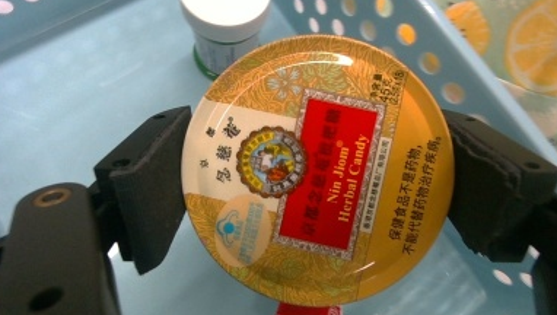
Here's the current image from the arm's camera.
In this image, which is closer: pixel (26, 48) or pixel (420, 180)?
Answer: pixel (420, 180)
In this image, which is closer: pixel (457, 302) or pixel (190, 148)?
Answer: pixel (190, 148)
In this image, which is closer: pixel (391, 311) or pixel (496, 101)?
Answer: pixel (496, 101)
